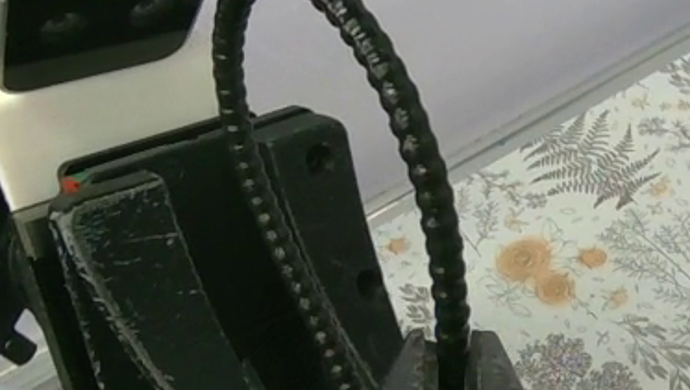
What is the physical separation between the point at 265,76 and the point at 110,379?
1.828ft

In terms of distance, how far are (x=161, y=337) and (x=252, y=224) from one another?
38mm

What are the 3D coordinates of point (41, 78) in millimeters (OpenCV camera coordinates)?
(-61, -24, 176)

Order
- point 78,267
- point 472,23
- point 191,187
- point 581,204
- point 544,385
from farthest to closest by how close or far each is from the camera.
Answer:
point 472,23, point 581,204, point 544,385, point 191,187, point 78,267

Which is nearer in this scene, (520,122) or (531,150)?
(531,150)

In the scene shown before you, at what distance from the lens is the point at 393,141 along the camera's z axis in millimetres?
786

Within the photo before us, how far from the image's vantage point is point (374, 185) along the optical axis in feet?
2.62

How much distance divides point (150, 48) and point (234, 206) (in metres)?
0.04

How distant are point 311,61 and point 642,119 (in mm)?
293

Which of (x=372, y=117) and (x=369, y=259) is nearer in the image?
(x=369, y=259)

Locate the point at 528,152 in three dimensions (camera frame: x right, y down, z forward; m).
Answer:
(0.164, -0.038, 0.705)

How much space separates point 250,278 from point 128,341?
37 millimetres

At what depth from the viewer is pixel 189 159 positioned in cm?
18.5

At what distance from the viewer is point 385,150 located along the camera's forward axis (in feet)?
2.59

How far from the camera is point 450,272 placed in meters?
0.11

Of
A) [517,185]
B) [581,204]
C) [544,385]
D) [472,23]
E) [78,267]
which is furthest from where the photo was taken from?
[472,23]

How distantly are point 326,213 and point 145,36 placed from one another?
2.15 inches

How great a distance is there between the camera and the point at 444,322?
0.12m

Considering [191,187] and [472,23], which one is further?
[472,23]

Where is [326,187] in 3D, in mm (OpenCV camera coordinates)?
(-4, -2, 192)

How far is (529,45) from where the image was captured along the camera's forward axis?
766 mm

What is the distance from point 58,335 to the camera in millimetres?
184

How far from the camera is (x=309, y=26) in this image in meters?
0.70
